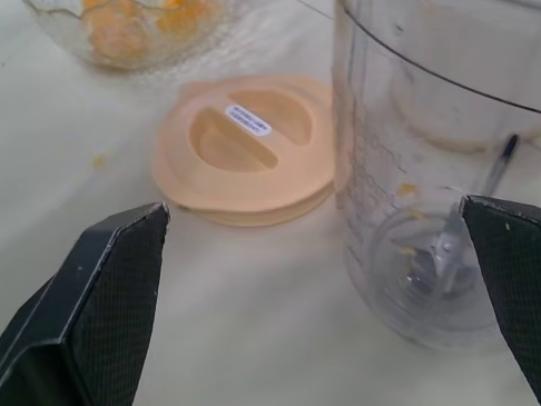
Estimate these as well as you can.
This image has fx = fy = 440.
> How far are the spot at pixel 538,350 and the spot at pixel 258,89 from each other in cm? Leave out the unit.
27.3
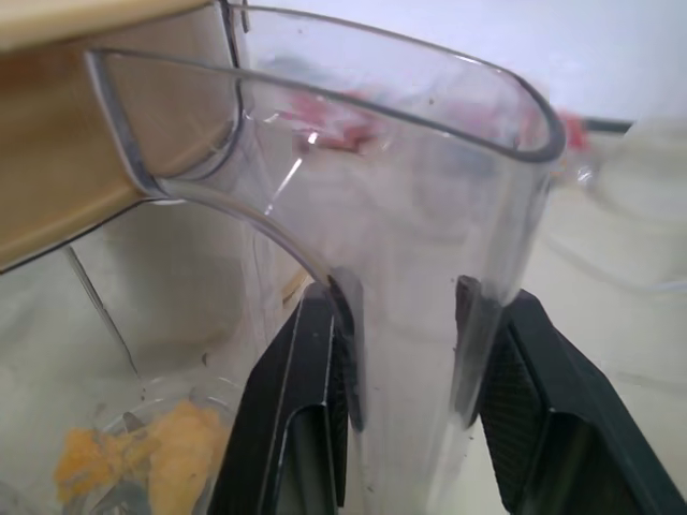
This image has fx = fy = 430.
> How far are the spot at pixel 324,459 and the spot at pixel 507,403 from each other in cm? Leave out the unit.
3.1
